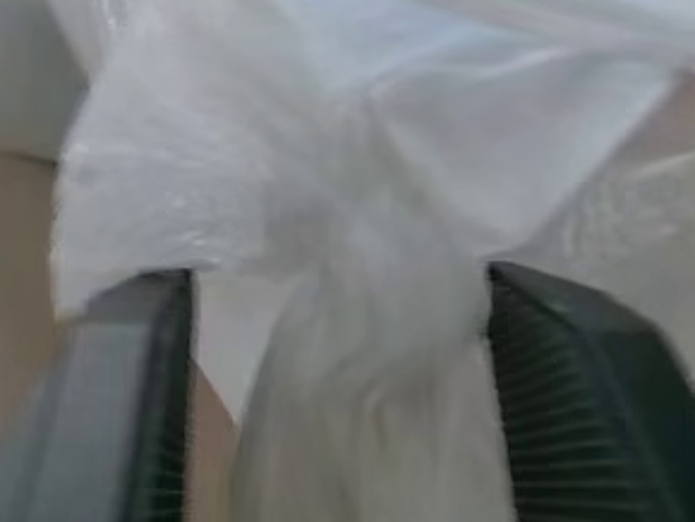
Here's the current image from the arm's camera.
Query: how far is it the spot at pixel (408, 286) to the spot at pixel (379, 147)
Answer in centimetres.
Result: ~1.5 centimetres
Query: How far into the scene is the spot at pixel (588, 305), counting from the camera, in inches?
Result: ~3.5 inches
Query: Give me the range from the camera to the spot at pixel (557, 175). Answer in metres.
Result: ~0.106 metres
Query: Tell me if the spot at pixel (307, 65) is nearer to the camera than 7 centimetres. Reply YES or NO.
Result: NO
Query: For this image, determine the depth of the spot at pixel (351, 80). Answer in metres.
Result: ~0.095 metres
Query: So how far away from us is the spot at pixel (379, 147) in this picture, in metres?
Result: ~0.098 metres
